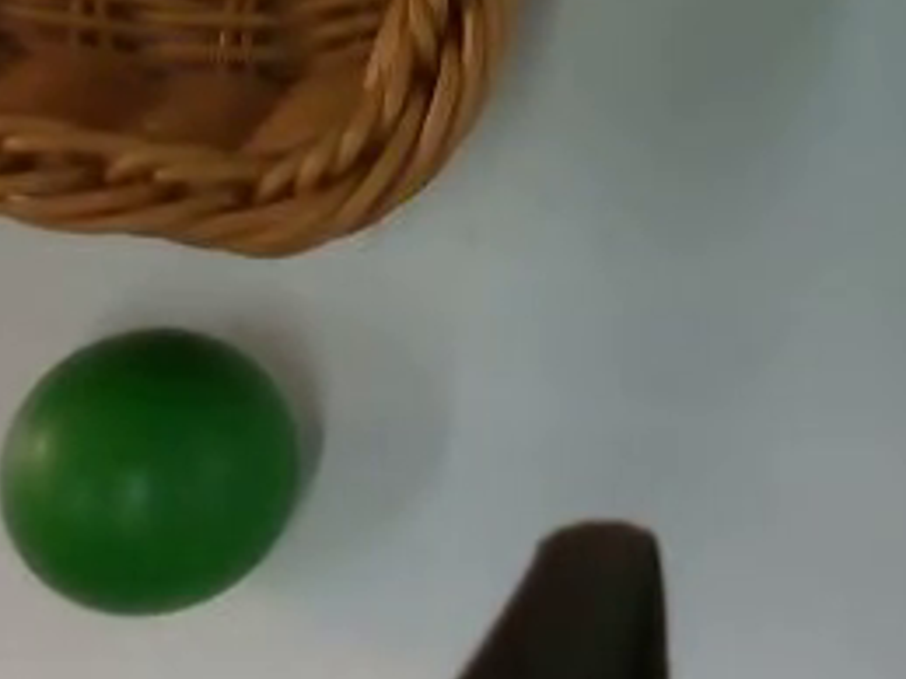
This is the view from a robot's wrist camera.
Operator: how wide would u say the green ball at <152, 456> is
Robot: 44 mm
